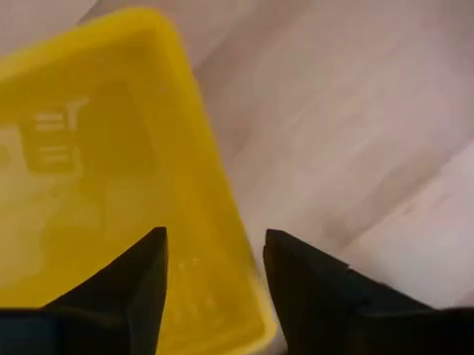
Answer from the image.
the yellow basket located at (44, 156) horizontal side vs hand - Left
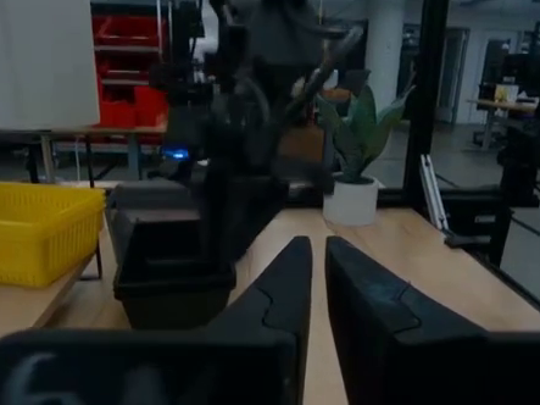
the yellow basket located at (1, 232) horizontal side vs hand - Left
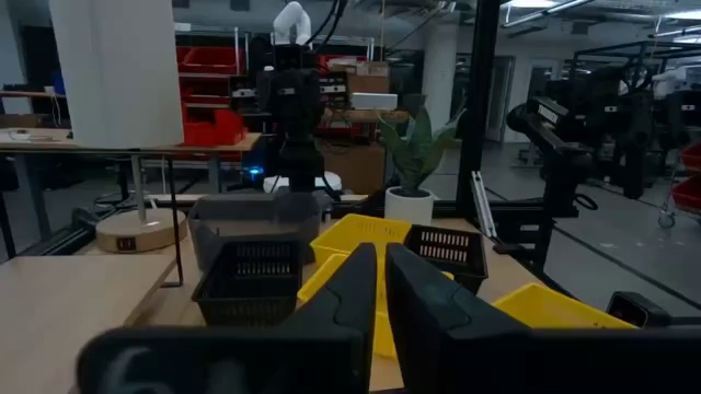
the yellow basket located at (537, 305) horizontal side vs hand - Right
